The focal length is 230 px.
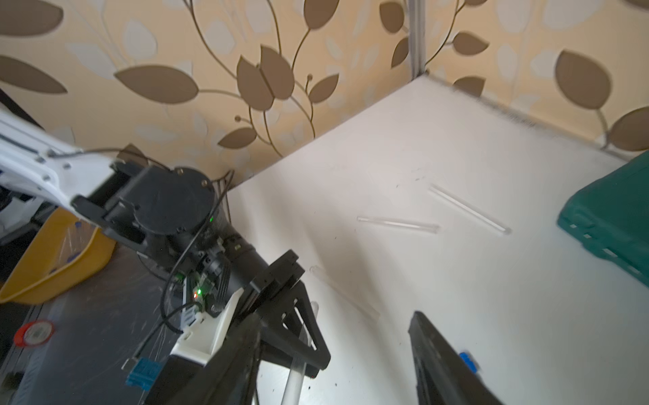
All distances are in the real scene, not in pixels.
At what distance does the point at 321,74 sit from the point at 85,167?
0.539 meters

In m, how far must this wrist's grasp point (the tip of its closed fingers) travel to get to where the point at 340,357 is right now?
0.297

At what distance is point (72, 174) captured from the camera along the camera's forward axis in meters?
0.226

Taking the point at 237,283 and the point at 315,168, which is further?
the point at 315,168

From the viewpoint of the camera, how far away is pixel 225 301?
20.7 centimetres

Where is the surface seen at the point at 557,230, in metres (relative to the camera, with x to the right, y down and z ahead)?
(0.351, 0.046, 0.350)

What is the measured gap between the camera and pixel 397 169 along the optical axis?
20.20 inches

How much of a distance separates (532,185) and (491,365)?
0.955 ft

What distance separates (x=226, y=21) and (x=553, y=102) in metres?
0.707

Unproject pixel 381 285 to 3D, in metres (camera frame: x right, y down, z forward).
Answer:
(0.086, 0.136, 0.379)

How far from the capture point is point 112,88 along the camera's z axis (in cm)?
48.0

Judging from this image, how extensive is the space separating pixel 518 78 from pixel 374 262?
19.96 inches

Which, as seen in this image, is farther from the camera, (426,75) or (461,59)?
(426,75)

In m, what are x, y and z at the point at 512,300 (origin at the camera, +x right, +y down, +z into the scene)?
(0.254, 0.133, 0.317)

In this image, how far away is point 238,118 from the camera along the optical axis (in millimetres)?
610

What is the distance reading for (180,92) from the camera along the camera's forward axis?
20.84 inches

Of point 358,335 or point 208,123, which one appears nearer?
point 358,335

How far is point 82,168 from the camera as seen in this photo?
9.08 inches

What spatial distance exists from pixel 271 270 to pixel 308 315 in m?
0.060

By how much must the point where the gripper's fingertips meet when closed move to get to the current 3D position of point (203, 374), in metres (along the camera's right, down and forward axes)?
(-0.037, -0.003, -0.030)

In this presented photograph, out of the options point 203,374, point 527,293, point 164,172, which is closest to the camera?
point 203,374

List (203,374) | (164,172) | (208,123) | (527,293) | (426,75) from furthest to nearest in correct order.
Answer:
1. (426,75)
2. (208,123)
3. (527,293)
4. (164,172)
5. (203,374)

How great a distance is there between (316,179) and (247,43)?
0.331 metres

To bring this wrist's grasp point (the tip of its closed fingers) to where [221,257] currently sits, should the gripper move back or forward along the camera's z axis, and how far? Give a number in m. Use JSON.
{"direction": "forward", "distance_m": 0.135}

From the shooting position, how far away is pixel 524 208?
1.257 feet

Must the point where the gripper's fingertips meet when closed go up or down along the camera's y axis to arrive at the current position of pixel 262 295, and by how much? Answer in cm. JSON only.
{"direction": "down", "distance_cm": 3.7}

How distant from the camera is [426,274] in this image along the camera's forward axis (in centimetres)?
36.9
